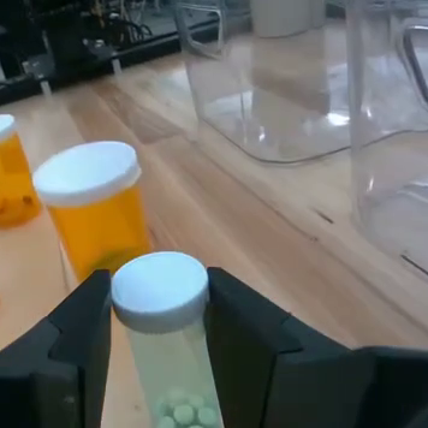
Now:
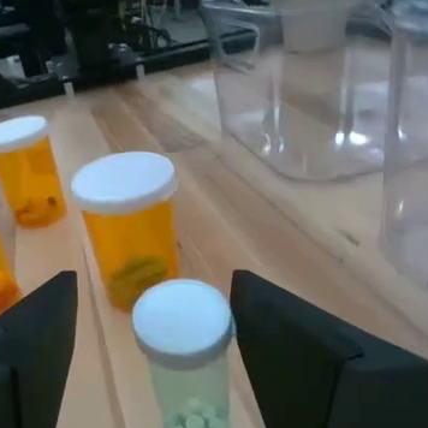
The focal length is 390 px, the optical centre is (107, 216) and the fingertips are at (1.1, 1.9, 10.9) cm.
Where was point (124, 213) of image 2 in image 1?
[89, 203]
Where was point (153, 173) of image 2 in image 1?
[116, 161]
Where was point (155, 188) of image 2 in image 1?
[119, 174]
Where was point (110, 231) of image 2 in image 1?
[76, 223]
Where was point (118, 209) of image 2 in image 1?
[82, 200]
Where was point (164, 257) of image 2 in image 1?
[135, 246]
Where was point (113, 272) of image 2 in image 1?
[84, 265]
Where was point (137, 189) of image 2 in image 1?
[101, 177]
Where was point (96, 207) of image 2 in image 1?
[60, 199]
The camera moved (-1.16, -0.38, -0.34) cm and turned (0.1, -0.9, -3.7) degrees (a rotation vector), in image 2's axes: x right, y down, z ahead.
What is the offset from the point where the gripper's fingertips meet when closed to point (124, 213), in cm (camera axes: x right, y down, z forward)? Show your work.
Same point in image 1: (89, 203)
Lens distortion: small
With the camera's turn undone = (89, 203) rotated by (-0.1, 0.9, 3.7) degrees = (96, 203)
Shift in x = 96 - 124 = -28 px
Pixels from centre = 96 - 107 = -11 px
Depth = (focal length · move right - pixels from centre · move ahead) / shift = (390 · (-1.16) - (-11) · (-0.34)) / (-28) = (-452.4 - 3.74) / (-28) = -456.14 / (-28) = 16.3 cm
Right of the camera = (x - centre x) · depth / focal length = (124 - 107) · 16.3 / 390 = 0.7 cm
Down from the camera = (y - centre y) · depth / focal length = (213 - 216) · 16.3 / 390 = -0.1 cm
From the fingertips = (right, down, depth) - fingertips = (0.7, -0.1, 16.3) - (1.1, 1.9, 10.9) = (-0.4, -2.0, 5.4) cm
Is that point where the fingertips would close? no
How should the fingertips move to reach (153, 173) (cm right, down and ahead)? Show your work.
Same point in image 1: (116, 161)
Lens distortion: small
With the camera's turn undone = (116, 161) rotated by (-0.1, 0.9, 3.7) degrees = (126, 163)
Shift in x = 126 - 153 = -27 px
Pixels from centre = 126 - 107 = 19 px
Depth = (focal length · move right - pixels from centre · move ahead) / shift = (390 · (-1.16) - 19 · (-0.34)) / (-27) = (-452.4 - (-6.46)) / (-27) = -445.94 / (-27) = 16.5 cm
Right of the camera = (x - centre x) · depth / focal length = (153 - 107) · 16.5 / 390 = 1.9 cm
Down from the camera = (y - centre y) · depth / focal length = (173 - 216) · 16.5 / 390 = -1.8 cm
From the fingertips = (right, down, depth) - fingertips = (1.9, -1.8, 16.5) - (1.1, 1.9, 10.9) = (0.8, -3.7, 5.6) cm
Is that point where the fingertips would close? no
